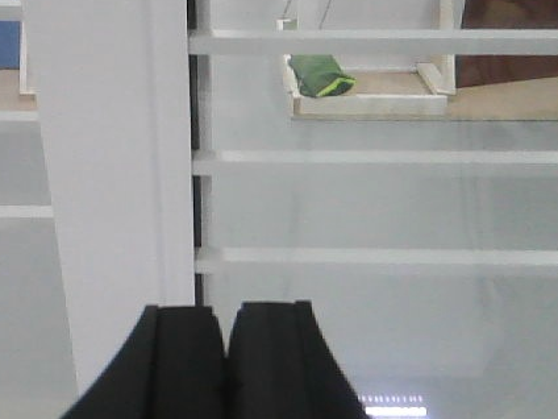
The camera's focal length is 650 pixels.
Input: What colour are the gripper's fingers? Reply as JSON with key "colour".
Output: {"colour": "black"}
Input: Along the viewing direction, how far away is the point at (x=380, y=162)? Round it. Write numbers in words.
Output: thirty-eight centimetres
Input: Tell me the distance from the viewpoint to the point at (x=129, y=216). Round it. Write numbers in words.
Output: thirty-six centimetres
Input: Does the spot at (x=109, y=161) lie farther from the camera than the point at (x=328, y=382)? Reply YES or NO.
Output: YES
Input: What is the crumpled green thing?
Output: It looks like a piece of green cloth or a soft green bag.
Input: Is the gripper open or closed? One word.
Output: Closed
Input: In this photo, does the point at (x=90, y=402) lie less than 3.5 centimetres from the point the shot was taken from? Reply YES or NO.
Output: NO
